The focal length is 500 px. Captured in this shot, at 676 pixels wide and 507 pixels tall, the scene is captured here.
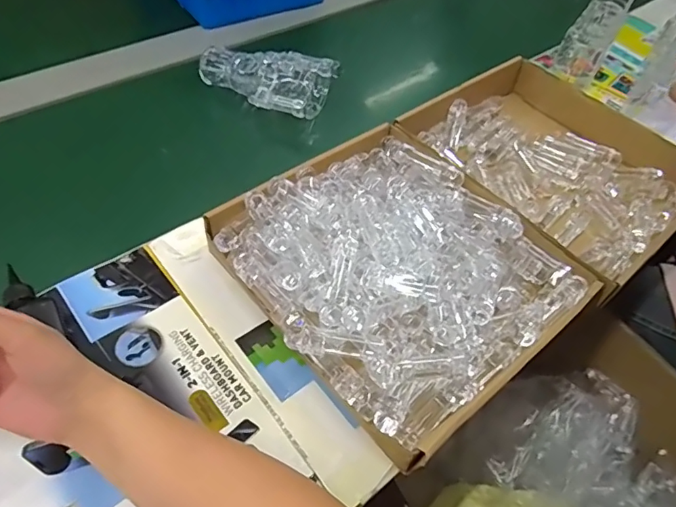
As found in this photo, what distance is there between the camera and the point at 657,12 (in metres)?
0.99

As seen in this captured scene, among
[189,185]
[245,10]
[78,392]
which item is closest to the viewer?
[78,392]

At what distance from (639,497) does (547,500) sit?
136 mm

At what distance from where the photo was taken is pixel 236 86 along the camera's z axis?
2.301 feet

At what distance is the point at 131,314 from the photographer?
1.570 feet

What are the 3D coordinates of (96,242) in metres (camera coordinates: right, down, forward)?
(-0.319, -0.015, 0.655)

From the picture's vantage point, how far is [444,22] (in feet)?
3.05

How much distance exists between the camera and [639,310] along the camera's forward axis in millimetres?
698

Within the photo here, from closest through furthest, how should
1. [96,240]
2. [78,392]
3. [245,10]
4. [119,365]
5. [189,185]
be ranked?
[78,392] → [119,365] → [96,240] → [189,185] → [245,10]

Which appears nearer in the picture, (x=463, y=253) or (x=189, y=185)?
(x=463, y=253)

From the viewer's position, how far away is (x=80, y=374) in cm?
34.3

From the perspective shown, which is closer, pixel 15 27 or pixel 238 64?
pixel 238 64

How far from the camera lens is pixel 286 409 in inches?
17.07

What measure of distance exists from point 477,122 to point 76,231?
1.831ft

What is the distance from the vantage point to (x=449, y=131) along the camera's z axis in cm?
65.6

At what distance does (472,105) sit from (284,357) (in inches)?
18.13

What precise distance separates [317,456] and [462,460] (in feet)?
1.08

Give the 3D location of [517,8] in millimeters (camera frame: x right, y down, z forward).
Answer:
(346, -471, 954)

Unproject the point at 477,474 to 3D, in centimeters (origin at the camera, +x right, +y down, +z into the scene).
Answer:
(18.1, 28.7, 64.5)

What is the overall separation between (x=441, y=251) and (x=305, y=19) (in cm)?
59.9

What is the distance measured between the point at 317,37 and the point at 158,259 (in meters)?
0.53

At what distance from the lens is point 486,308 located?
450mm

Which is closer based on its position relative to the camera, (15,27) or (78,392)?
(78,392)
